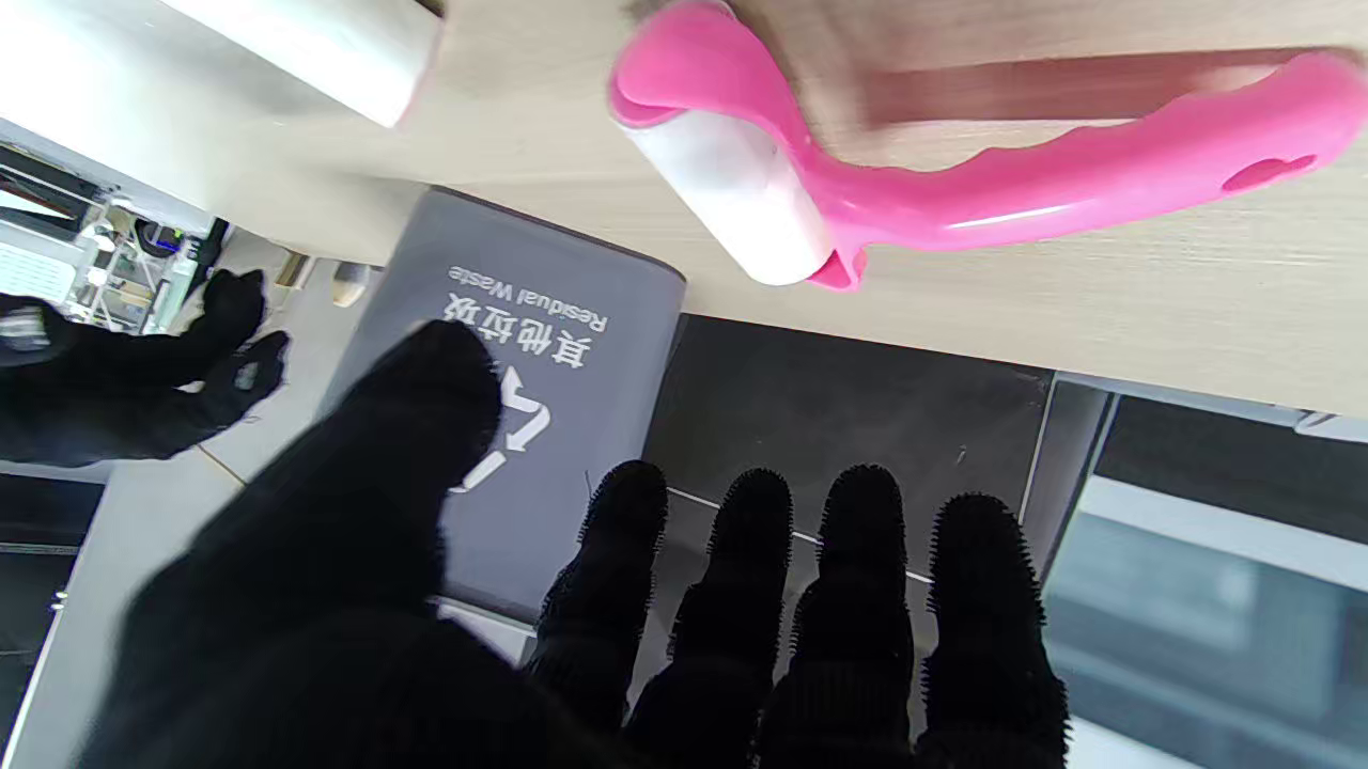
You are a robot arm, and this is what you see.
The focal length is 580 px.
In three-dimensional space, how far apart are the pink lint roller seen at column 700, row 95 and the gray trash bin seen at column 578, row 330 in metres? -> 0.243 m.
